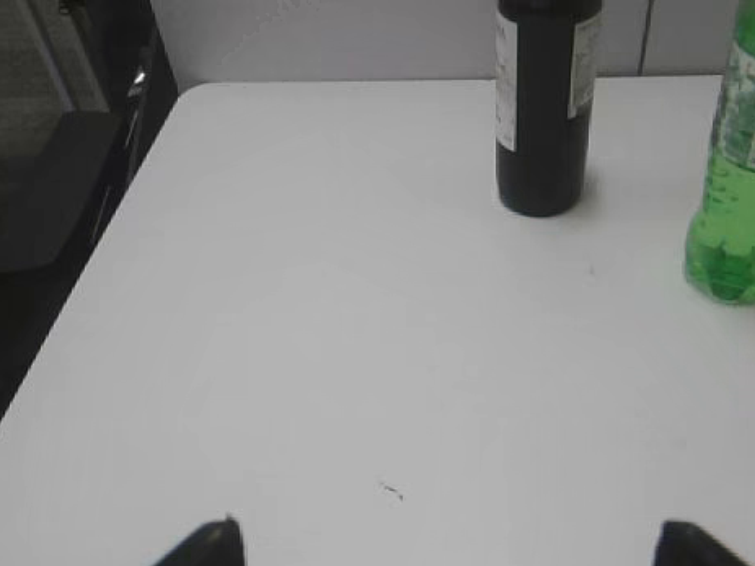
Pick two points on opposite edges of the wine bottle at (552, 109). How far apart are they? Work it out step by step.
True size ≈ 5.7 cm
Edge pixels: (496, 109), (591, 109)
Size in pixels = 591 - 496 = 95 px
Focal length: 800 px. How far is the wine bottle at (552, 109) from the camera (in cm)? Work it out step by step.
Depth = focal length · true size / size in pixels = 800 · 5.7 / 95 = 48.0 cm
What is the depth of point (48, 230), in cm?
56.7
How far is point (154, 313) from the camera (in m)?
0.467
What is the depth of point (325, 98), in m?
0.626
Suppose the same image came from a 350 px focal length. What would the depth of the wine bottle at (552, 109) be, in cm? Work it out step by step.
Depth = focal length · true size / size in pixels = 350 · 5.7 / 95 = 21.0 cm
